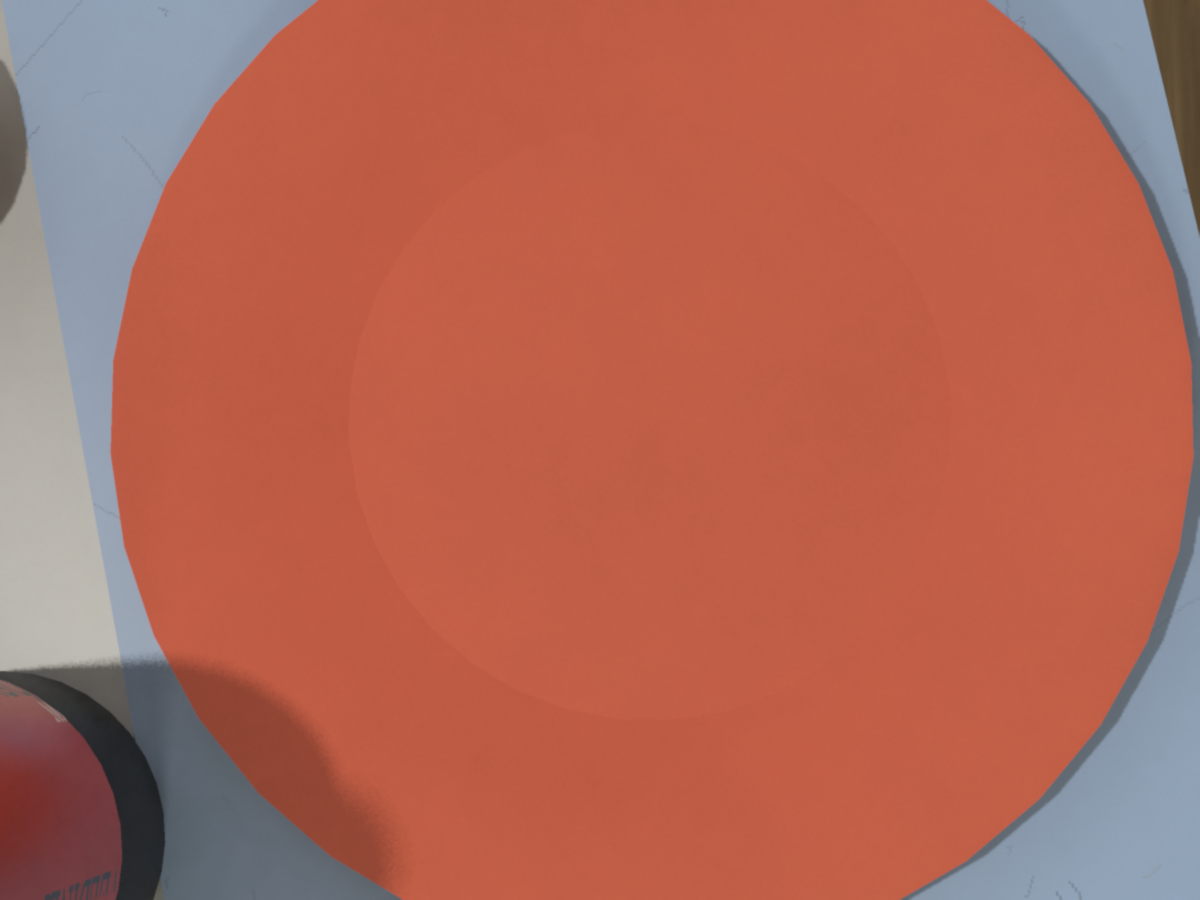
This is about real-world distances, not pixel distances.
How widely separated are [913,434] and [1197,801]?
0.339ft

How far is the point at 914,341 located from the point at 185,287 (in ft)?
0.54

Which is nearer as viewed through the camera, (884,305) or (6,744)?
(6,744)

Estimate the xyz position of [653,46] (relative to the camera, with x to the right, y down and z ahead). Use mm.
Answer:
(12, -92, 493)

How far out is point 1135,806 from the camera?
482 mm

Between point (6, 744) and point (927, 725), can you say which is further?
point (927, 725)

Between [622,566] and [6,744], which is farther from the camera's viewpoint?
[622,566]

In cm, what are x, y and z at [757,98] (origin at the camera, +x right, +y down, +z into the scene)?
(3.6, -8.0, 49.4)

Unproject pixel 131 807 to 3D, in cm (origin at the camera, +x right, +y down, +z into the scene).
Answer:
(-10.0, 7.6, 46.1)

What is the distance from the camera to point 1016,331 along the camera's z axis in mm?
484

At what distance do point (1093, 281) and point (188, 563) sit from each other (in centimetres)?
21.0

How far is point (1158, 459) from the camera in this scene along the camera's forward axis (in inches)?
18.56

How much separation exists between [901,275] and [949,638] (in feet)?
0.27

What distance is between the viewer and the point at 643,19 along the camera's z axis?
49.2cm

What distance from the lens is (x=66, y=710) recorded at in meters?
0.46

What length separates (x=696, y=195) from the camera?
49.5cm

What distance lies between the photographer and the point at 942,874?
18.20 inches

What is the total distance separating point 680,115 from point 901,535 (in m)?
0.11

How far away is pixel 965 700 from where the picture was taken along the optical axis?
1.552 feet

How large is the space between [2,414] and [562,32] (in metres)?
0.16

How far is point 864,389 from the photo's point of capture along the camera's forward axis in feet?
1.61
